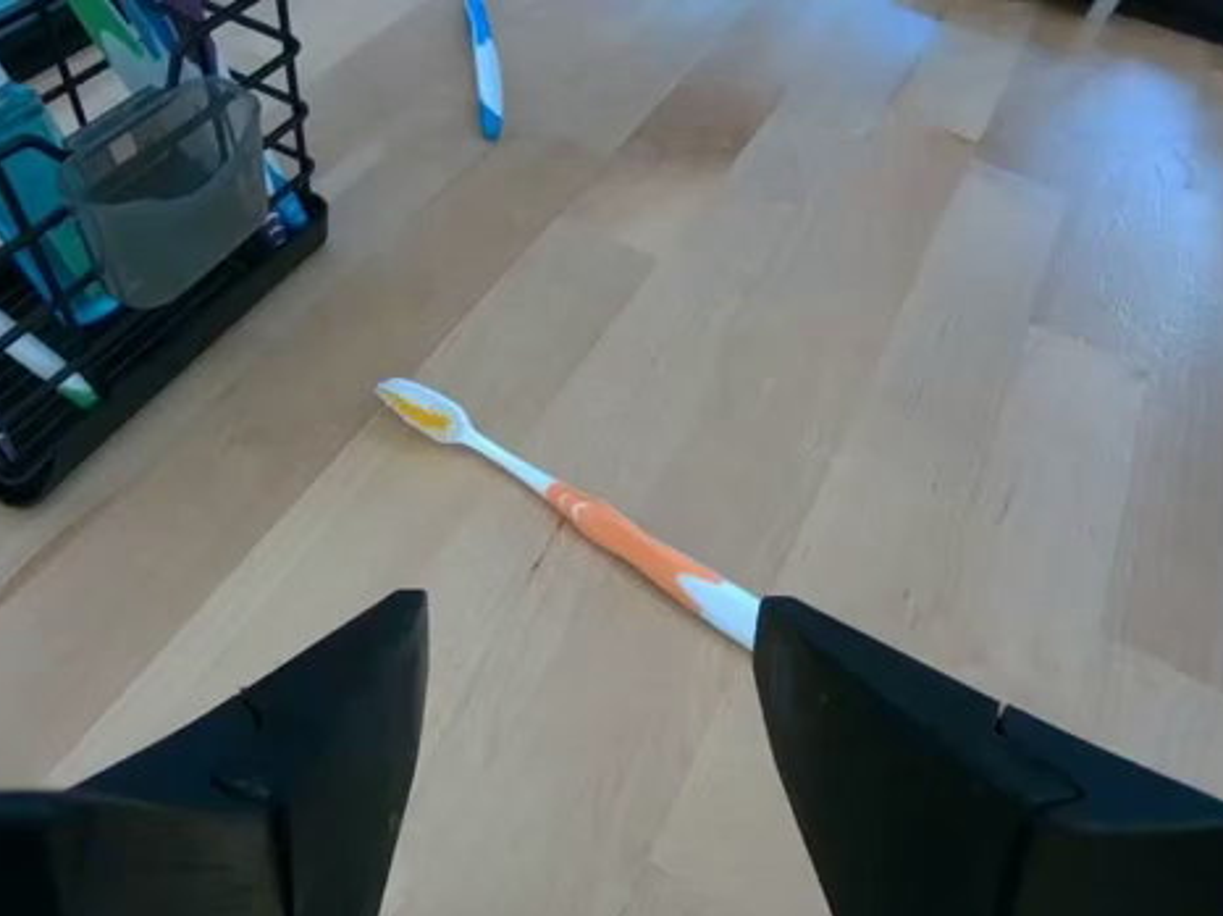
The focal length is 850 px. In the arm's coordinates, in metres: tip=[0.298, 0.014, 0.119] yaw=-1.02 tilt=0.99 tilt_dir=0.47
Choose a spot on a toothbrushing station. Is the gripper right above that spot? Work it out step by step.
Toothbrushing station: at (61, 395)
Spot straight below the gripper: (492, 864)
Error right in the image ≈ -0.137 m
Error up in the image ≈ 0.128 m
Image right, in the arm's axes = (cos(yaw), sin(yaw)) = (cos(-1.02), sin(-1.02)) = (0.523, -0.852)
Image up, in the arm's axes = (-sin(yaw), cos(yaw)) = (0.852, 0.523)
Move = error right × image right + error up × image up = -0.137 × (0.523, -0.852) + 0.128 × (0.852, 0.523) = (0.037, 0.184) m
Goal = tip + move = (0.298, 0.014) + (0.037, 0.184) = (0.335, 0.198) m
Distance to move = √(0.037² + 0.184²) = 0.188 m
Lined up (within 0.02 m)? 0.188 ≥ 0.02, so no
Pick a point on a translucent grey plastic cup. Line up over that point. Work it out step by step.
Translucent grey plastic cup: at (166, 195)
Spot straight below the gripper: (492, 864)
Error right in the image ≈ -0.099 m
Error up in the image ≈ 0.149 m
Image right, in the arm's axes = (cos(yaw), sin(yaw)) = (cos(-1.02), sin(-1.02)) = (0.523, -0.852)
Image up, in the arm's axes = (-sin(yaw), cos(yaw)) = (0.852, 0.523)
Move = error right × image right + error up × image up = -0.099 × (0.523, -0.852) + 0.149 × (0.852, 0.523) = (0.075, 0.162) m
Goal = tip + move = (0.298, 0.014) + (0.075, 0.162) = (0.373, 0.176) m
Distance to move = √(0.075² + 0.162²) = 0.179 m
Lined up to begin with (within 0.02 m)? 0.179 ≥ 0.02, so no
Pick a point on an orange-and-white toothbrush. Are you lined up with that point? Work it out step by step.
Orange-and-white toothbrush: at (583, 513)
Spot straight below the gripper: (492, 864)
Error right in the image ≈ 0.027 m
Error up in the image ≈ 0.103 m
Image right, in the arm's axes = (cos(yaw), sin(yaw)) = (cos(-1.02), sin(-1.02)) = (0.523, -0.852)
Image up, in the arm's axes = (-sin(yaw), cos(yaw)) = (0.852, 0.523)
Move = error right × image right + error up × image up = 0.027 × (0.523, -0.852) + 0.103 × (0.852, 0.523) = (0.102, 0.031) m
Goal = tip + move = (0.298, 0.014) + (0.102, 0.031) = (0.400, 0.045) m
Distance to move = √(0.102² + 0.031²) = 0.107 m
Lined up (within 0.02 m)? 0.107 ≥ 0.02, so no
